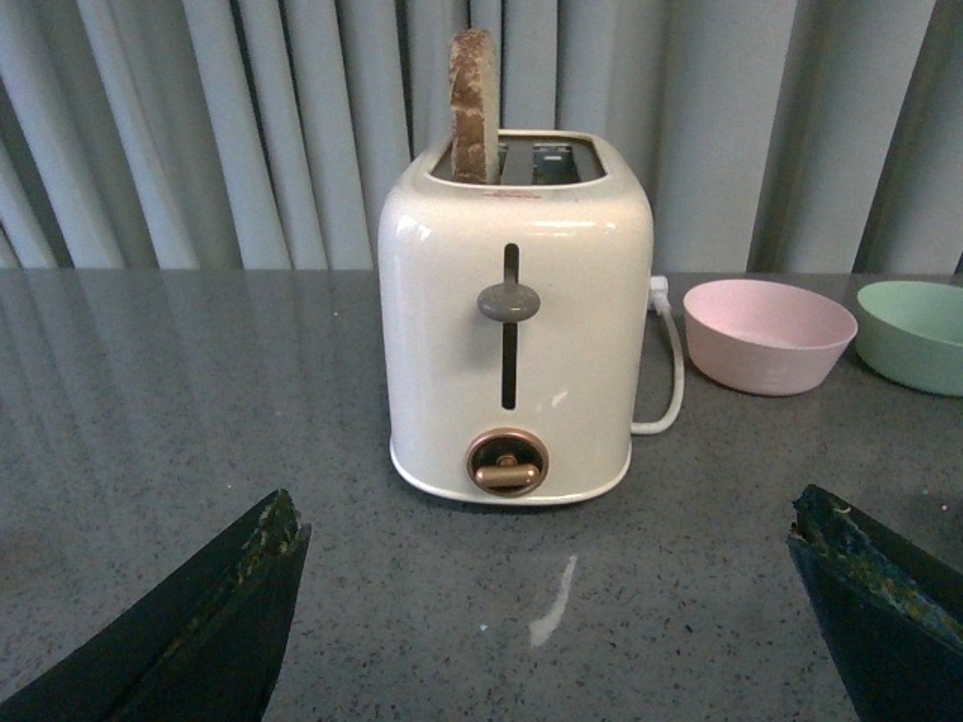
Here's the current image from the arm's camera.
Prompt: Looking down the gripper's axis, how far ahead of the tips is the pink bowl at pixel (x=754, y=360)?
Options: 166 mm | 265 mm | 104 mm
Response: 265 mm

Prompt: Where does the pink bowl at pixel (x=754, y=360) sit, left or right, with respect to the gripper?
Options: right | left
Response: right

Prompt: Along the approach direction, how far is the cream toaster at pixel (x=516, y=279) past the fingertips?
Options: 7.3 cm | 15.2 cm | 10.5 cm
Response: 15.2 cm

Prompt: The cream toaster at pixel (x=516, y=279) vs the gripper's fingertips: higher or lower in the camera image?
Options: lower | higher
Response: higher

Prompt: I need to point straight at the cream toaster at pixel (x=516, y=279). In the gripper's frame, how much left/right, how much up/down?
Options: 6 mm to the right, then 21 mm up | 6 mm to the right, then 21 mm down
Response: 6 mm to the right, then 21 mm down

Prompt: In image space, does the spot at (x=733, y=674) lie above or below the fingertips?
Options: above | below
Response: below

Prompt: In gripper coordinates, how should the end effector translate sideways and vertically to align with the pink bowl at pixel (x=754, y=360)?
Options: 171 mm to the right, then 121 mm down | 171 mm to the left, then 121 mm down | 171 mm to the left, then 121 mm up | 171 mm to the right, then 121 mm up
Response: 171 mm to the right, then 121 mm down

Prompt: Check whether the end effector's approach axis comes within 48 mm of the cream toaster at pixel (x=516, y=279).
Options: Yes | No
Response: Yes

